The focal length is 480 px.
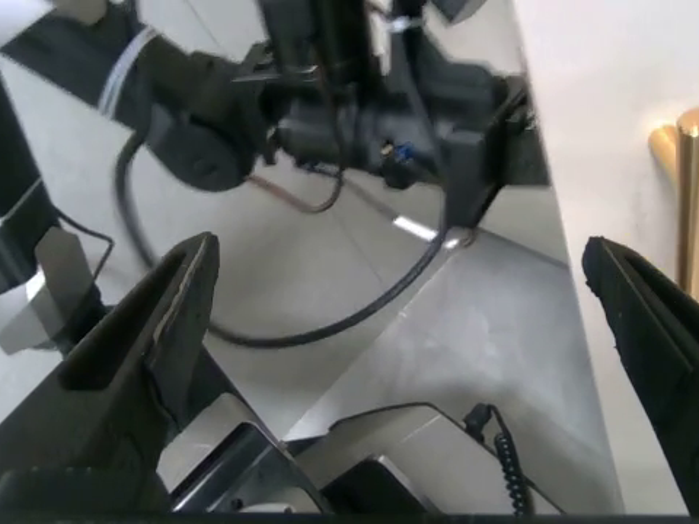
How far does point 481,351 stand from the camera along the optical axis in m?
0.890

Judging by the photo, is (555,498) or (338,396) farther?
(338,396)

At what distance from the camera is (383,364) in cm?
97.7

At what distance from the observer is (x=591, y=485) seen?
2.212 ft

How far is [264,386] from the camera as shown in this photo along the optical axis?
3.028ft

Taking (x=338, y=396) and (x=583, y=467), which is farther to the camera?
(x=338, y=396)

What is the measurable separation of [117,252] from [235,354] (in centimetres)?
27.5

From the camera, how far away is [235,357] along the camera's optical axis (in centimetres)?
86.3

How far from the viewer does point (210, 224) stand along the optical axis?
727 mm

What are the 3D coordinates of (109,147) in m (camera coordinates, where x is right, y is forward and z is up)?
(-0.325, 0.657, 0.156)

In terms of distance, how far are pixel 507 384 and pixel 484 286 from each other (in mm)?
223

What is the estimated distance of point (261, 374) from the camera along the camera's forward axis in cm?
90.6

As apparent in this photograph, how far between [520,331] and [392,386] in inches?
10.58

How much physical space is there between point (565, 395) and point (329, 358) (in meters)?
0.457

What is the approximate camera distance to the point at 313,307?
0.913 meters

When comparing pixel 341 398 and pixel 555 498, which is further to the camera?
pixel 341 398

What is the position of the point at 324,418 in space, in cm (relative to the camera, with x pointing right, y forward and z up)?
(-5.1, 97.3, -31.9)

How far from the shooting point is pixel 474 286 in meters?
0.986

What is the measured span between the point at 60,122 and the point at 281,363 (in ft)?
1.754

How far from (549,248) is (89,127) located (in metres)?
0.761

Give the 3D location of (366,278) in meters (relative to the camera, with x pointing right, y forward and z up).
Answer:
(0.035, 0.960, -0.033)
